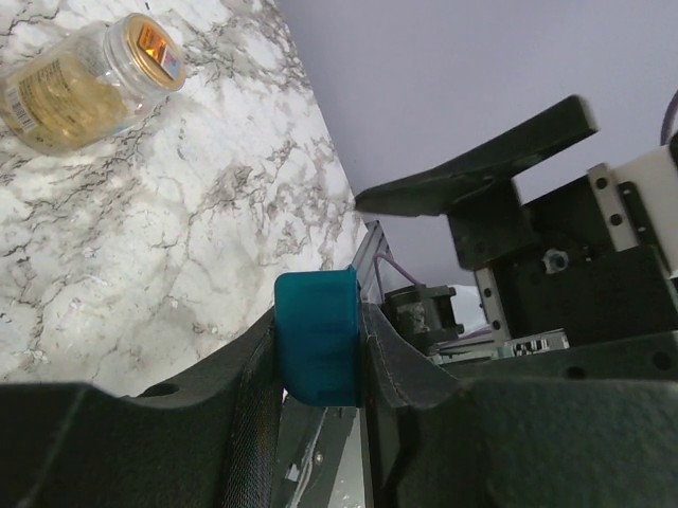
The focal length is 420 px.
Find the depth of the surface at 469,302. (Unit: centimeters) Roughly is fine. Roughly 51 cm from the viewpoint.
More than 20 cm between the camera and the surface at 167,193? yep
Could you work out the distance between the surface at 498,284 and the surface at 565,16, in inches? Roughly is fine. Around 22 in, point to point.
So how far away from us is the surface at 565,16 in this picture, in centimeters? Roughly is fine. Somewhere near 60 cm.
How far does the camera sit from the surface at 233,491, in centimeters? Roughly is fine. 7 cm or so.
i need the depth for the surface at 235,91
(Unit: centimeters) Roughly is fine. It's 46 cm away.
